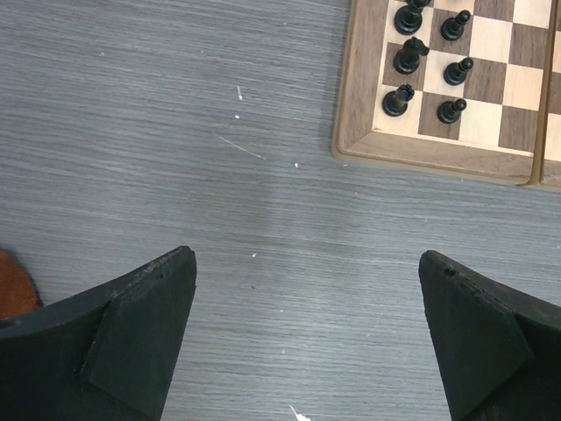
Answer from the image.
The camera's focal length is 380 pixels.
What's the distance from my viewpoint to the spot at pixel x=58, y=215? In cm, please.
roughly 27.9 centimeters
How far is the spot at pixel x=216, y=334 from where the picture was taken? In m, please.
roughly 0.278 meters
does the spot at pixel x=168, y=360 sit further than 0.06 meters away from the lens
yes
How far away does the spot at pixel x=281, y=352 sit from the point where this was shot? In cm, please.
roughly 27.8 centimeters
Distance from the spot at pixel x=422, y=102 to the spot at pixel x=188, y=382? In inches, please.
roughly 10.3 inches
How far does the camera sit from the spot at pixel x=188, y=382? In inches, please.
roughly 10.9 inches
